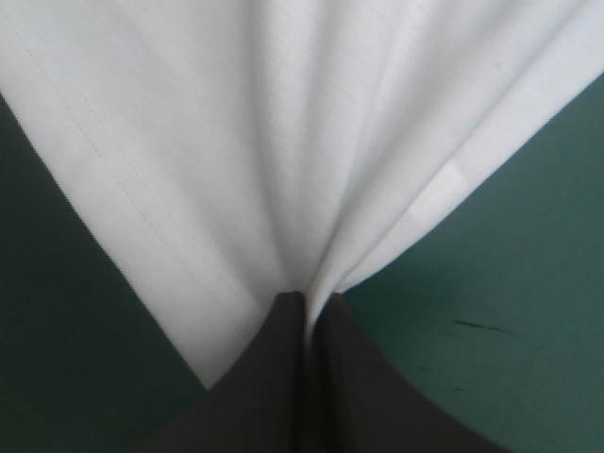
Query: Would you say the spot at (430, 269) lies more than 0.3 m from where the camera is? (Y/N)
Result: N.
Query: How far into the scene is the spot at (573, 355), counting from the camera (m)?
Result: 0.169 m.
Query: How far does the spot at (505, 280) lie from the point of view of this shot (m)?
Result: 0.171 m.
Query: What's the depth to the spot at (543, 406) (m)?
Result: 0.169 m.
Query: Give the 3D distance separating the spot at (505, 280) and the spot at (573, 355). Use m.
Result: 0.036 m.
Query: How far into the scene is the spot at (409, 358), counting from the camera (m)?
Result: 0.176 m.
